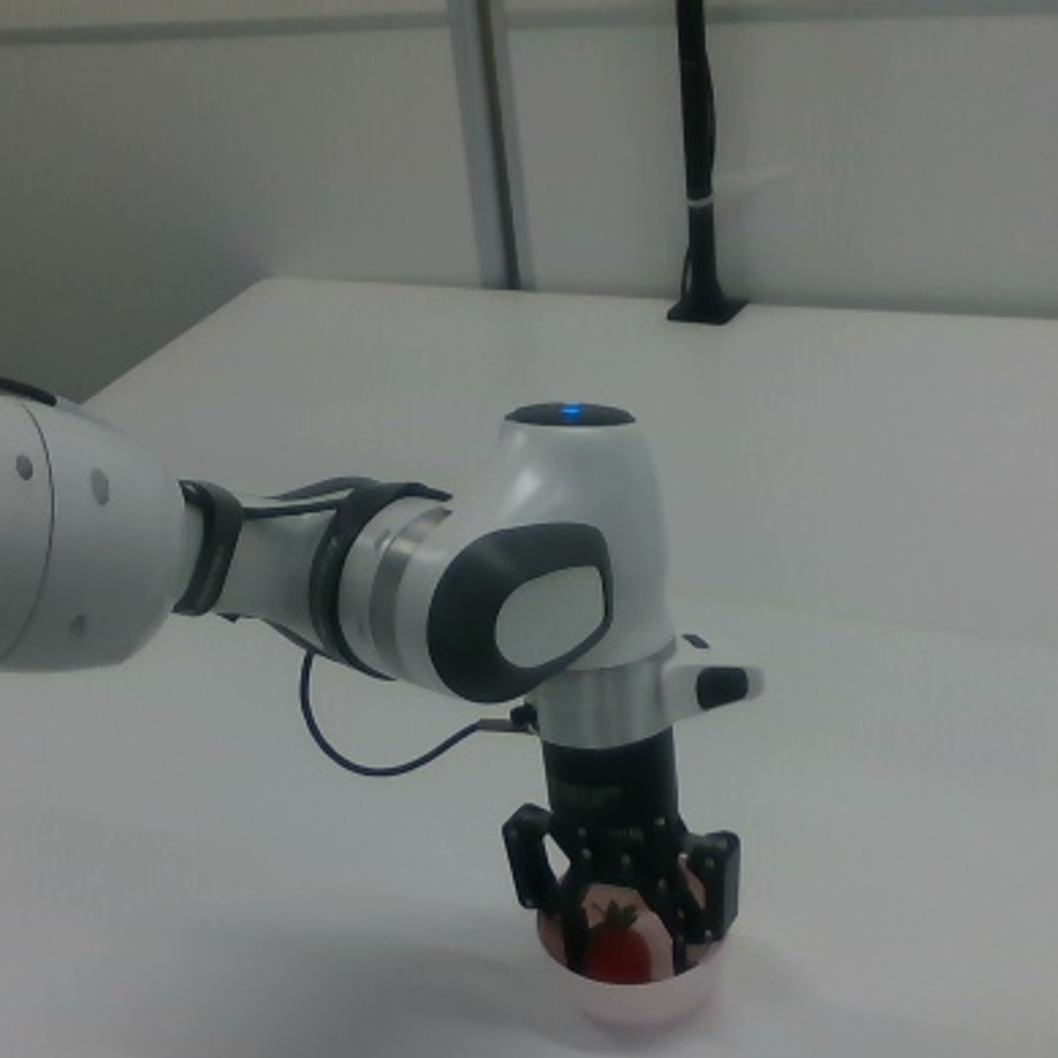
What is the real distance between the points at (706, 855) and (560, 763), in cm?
9.7
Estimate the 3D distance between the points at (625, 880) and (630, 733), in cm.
11.0
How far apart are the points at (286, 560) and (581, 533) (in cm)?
15.4
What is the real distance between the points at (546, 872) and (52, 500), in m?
0.470
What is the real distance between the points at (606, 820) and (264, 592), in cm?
22.7
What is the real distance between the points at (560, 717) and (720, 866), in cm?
12.6
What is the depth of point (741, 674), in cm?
89.9
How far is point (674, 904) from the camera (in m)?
0.939
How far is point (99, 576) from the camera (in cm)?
63.4
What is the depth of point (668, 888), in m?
0.953
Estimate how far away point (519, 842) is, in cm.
97.2
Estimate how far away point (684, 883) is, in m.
0.954
